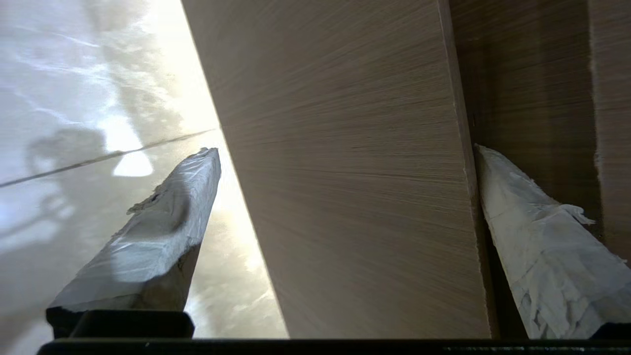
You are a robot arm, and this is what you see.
> Give an estimate of the distance between pixel [273, 85] and pixel [366, 75]. I need it in centimetres.
~8 cm
> How far from pixel [350, 101] is pixel [281, 76], in centimetres?
~6 cm
> In terms of distance to the camera, which is greater: pixel [415, 101] or pixel [281, 76]?
pixel [281, 76]
> How far is pixel [354, 90] located from pixel [395, 44], in centimetres?
~3 cm
> between pixel [366, 75] and pixel [273, 85] which is further from camera
pixel [273, 85]
> How far off is pixel [354, 90] from whoever took this picture, in centimetres?
~15 cm
> Give me the range from the camera to pixel [350, 101]. I need it in centimetres.
~16 cm
